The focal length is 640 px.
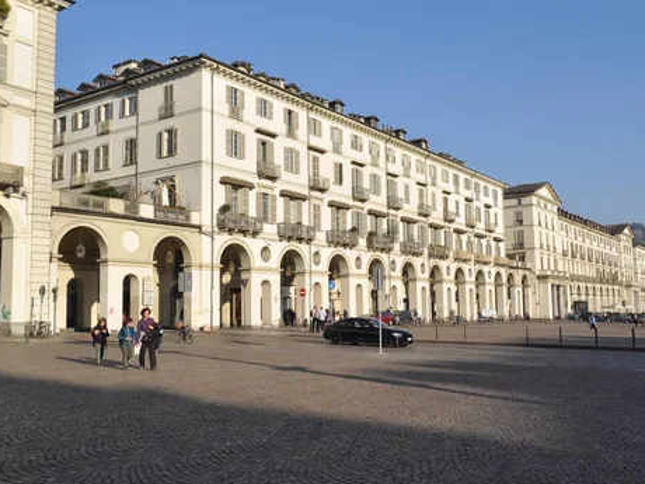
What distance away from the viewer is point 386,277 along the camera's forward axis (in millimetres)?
56131

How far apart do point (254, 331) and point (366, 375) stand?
23589 millimetres

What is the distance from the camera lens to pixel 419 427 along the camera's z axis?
972 centimetres

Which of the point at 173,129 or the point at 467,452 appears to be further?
the point at 173,129

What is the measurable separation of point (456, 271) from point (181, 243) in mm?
37932

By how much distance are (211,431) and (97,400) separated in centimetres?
382

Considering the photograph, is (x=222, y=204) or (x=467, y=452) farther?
(x=222, y=204)

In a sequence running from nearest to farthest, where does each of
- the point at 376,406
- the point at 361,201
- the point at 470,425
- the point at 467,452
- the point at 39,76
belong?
the point at 467,452
the point at 470,425
the point at 376,406
the point at 39,76
the point at 361,201

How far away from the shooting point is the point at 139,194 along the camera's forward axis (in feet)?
136

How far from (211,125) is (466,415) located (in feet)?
107

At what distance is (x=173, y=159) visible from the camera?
41.3m

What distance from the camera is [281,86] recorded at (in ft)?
151

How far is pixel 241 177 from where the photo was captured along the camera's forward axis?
4239 centimetres

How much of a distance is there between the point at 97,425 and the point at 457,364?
41.3 ft

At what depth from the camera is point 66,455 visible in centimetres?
790

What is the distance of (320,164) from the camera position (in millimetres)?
49839

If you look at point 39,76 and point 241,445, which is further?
point 39,76

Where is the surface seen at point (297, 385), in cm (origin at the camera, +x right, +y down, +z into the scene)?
(-56, 325, 1467)

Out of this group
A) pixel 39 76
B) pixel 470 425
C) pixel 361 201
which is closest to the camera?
pixel 470 425

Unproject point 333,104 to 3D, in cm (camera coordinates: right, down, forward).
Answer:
(89, -1167, 5451)

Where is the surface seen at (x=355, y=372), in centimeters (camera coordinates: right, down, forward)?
(89, 353, 1746)

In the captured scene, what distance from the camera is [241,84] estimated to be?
43.0m

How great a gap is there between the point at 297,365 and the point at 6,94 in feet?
62.6
